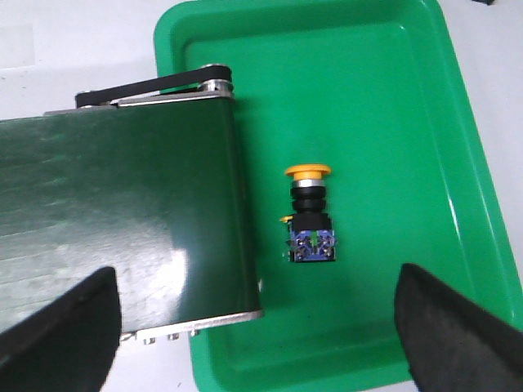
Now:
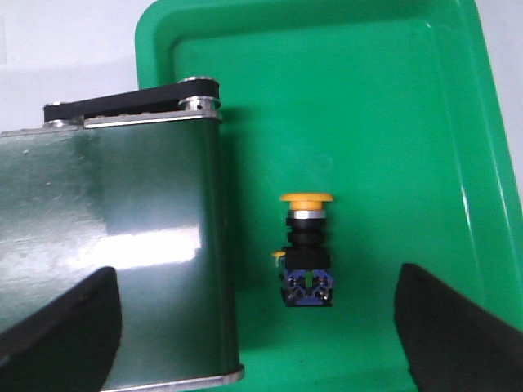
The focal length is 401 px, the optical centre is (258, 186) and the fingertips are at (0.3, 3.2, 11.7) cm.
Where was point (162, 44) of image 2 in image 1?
[176, 44]
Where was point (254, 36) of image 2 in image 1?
[255, 38]
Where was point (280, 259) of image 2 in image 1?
[288, 223]
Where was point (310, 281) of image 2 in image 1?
[315, 240]
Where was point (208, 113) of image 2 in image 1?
[224, 93]
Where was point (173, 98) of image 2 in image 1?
[192, 82]
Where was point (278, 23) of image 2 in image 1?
[276, 26]
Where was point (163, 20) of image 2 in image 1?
[179, 23]
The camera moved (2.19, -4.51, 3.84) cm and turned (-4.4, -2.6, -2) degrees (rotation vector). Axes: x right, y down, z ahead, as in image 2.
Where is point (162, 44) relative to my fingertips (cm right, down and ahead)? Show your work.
Match in image 1: (176, 44)
Lens distortion: small
Corrected for the turn = (176, 44) rotated by (4.4, 2.6, 2) degrees = (198, 7)
Disparity in y = 7 - 44 = -37 px
Pixels from centre = 7 - 186 = -179 px
Depth = (focal length × move down - pixels from centre × move ahead) / disparity = (401 × (-4.51) - (-179) × 3.84) / (-37) = (-1808.51 - (-687.36)) / (-37) = -1121.15 / (-37) = 30.3 cm
Right of the camera = (x - centre x) × depth / focal length = (162 - 258) × 30.3 / 401 = -7.3 cm
Down from the camera = (y - centre y) × depth / focal length = (44 - 186) × 30.3 / 401 = -10.7 cm
Offset = (right, down, depth) - fingertips = (-7.3, -10.7, 30.3) - (0.3, 3.2, 11.7) = (-7.6, -13.9, 18.6) cm
Between the fingers? no
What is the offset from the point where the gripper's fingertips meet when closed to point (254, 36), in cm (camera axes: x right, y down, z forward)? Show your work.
Match in image 1: (255, 38)
Lens distortion: small
Corrected for the turn = (255, 38) rotated by (4.4, 2.6, 2) degrees = (279, 2)
Disparity in y = 2 - 36 = -34 px
Pixels from centre = 2 - 186 = -184 px
Depth = (focal length × move down - pixels from centre × move ahead) / disparity = (401 × (-4.51) - (-184) × 3.84) / (-34) = (-1808.51 - (-706.56)) / (-34) = -1101.95 / (-34) = 32.4 cm
Right of the camera = (x - centre x) × depth / focal length = (254 - 258) × 32.4 / 401 = -0.3 cm
Down from the camera = (y - centre y) × depth / focal length = (36 - 186) × 32.4 / 401 = -12.1 cm
Offset = (right, down, depth) - fingertips = (-0.3, -12.1, 32.4) - (0.3, 3.2, 11.7) = (-0.6, -15.3, 20.7) cm
Between the fingers? no
